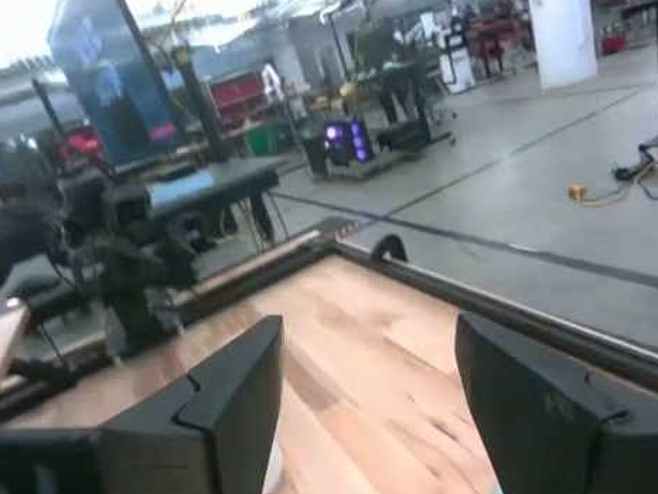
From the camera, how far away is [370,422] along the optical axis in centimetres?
44.6

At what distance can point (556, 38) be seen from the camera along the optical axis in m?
5.207

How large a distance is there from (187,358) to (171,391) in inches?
25.95

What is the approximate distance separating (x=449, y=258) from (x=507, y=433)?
2744 millimetres

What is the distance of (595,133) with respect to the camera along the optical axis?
4.003 meters

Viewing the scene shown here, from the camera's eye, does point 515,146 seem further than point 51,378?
Yes

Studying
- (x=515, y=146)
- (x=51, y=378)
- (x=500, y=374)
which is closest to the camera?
(x=500, y=374)

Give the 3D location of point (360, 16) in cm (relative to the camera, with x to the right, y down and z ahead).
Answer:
(34.0, -253.0, 503.6)

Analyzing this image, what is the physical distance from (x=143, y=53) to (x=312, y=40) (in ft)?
15.372

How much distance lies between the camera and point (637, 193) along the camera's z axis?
2.743 metres

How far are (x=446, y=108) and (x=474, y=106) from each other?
671 mm

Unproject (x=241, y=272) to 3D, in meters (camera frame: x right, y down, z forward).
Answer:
(-0.177, 0.052, 0.923)

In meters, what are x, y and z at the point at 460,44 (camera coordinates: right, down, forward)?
(1.542, -2.373, 5.386)

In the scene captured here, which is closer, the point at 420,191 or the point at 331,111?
the point at 420,191

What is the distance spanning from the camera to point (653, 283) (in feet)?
6.344

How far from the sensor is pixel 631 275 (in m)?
2.038

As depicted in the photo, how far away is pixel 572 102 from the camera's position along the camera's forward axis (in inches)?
200.05

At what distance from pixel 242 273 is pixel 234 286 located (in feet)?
0.140

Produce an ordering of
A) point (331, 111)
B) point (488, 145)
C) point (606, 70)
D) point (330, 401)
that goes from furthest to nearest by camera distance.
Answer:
point (606, 70) > point (331, 111) > point (488, 145) > point (330, 401)

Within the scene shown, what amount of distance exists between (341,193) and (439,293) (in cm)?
420.6

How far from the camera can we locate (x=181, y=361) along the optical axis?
2.229ft

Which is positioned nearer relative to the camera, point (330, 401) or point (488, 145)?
point (330, 401)

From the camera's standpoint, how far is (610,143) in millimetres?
3660
